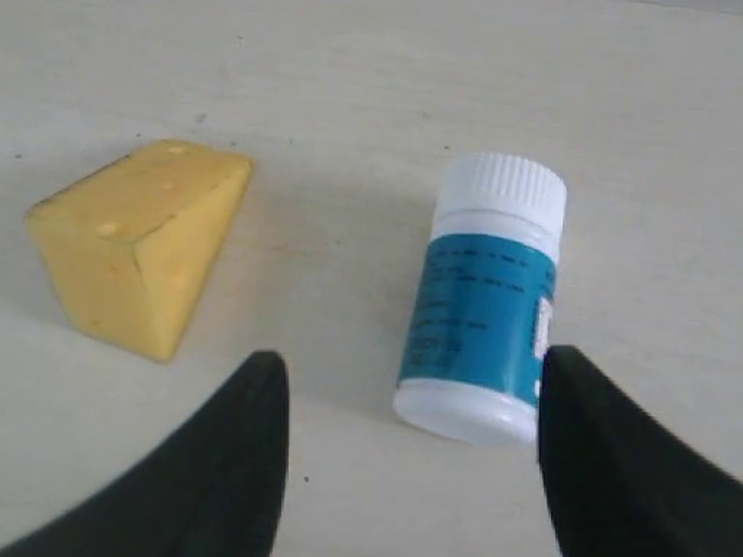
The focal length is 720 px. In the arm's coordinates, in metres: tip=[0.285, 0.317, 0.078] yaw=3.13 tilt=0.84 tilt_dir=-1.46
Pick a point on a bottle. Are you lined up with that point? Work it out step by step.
Bottle: at (477, 334)
Spot straight below the gripper: (450, 468)
Gap right in the image ≈ 0.010 m
Gap up in the image ≈ 0.024 m
Image right, in the arm's axes = (cos(yaw), sin(yaw)) = (cos(3.13), sin(3.13)) = (-1.000, 0.012)
Image up, in the arm's axes = (-sin(yaw), cos(yaw)) = (-0.012, -1.000)
Move = gap right × image right + gap up × image up = 0.010 × (-1.000, 0.012) + 0.024 × (-0.012, -1.000) = (-0.010, -0.024) m
Goal = tip + move = (0.285, 0.317) + (-0.010, -0.024) = (0.275, 0.293) m
Length of the move = √((-0.010)² + (-0.024)²) = 0.026 m
Lined up (within 0.02 m)? 0.026 ≥ 0.02, so no
